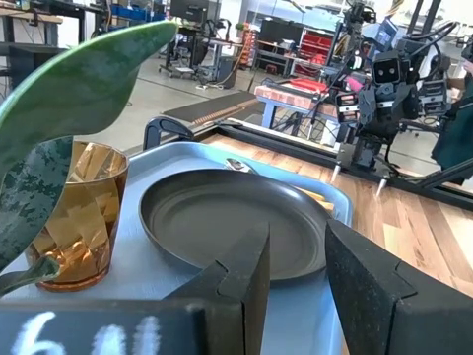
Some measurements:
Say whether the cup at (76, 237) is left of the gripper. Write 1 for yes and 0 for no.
1

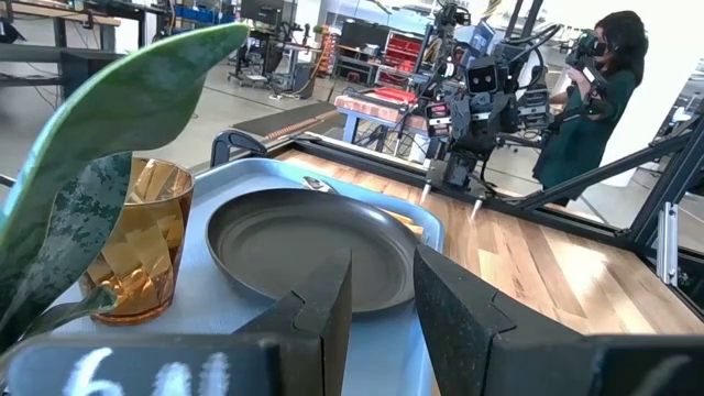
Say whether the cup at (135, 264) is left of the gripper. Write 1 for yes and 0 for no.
1

